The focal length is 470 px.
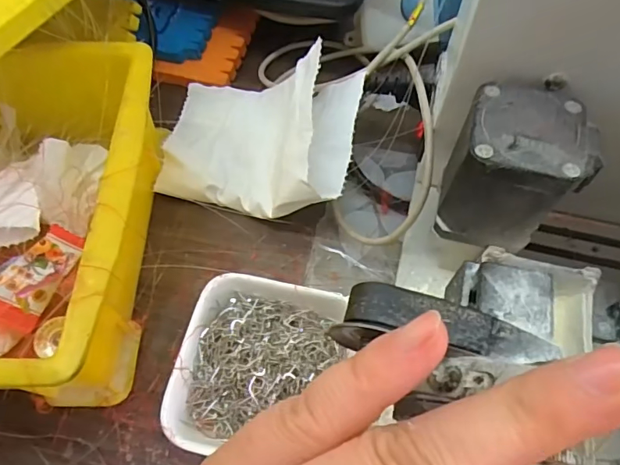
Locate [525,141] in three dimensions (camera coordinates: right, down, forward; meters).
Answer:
(0.080, -0.034, 0.174)

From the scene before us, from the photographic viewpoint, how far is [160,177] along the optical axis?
0.941 feet

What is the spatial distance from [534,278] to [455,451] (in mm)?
63

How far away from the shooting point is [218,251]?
27.7 centimetres

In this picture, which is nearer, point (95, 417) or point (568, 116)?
point (568, 116)

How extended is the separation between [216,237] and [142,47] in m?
0.11

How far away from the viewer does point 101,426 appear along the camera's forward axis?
0.752ft

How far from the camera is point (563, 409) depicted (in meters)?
0.09

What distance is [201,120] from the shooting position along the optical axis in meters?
0.31

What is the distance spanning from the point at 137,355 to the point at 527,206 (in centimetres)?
19.7

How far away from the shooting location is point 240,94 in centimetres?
31.9

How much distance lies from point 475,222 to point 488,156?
41 millimetres

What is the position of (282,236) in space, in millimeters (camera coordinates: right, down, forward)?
(-16, 2, 280)

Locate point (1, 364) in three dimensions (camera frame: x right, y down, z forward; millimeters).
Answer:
(-111, 48, 170)

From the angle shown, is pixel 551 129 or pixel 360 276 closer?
pixel 551 129

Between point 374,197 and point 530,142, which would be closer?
point 530,142

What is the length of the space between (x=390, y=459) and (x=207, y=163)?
23.1 cm

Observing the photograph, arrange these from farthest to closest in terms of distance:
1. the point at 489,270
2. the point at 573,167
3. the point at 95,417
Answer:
the point at 95,417 → the point at 573,167 → the point at 489,270

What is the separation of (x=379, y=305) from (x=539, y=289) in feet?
0.16

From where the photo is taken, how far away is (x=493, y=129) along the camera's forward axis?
0.579 feet

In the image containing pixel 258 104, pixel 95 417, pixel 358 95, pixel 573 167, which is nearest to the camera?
pixel 573 167

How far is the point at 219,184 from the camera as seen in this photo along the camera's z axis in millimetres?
283

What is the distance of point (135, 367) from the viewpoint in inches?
9.40
